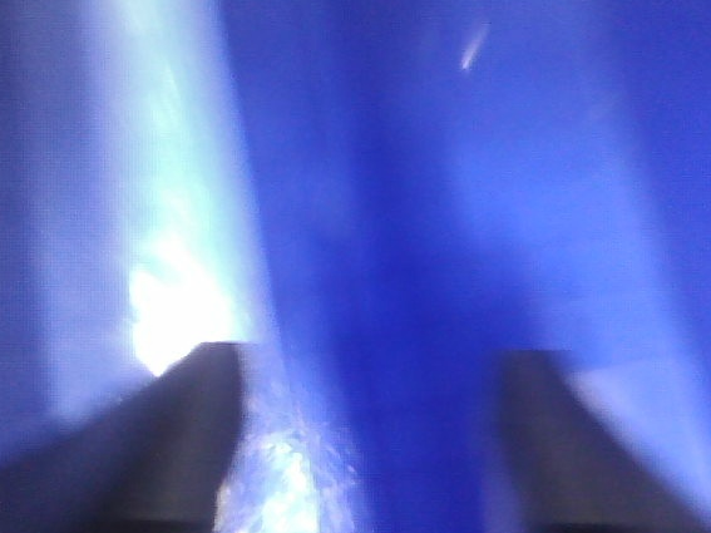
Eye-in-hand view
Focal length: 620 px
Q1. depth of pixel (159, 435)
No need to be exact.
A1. That's 0.09 meters.

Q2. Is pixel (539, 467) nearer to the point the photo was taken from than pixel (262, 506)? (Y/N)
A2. Y.

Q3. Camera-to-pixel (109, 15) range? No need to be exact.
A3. It's roughly 0.31 meters from the lens.

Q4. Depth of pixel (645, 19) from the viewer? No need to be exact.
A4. 0.29 meters or so.

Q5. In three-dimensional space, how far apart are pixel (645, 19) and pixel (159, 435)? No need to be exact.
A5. Somewhere around 0.30 meters.

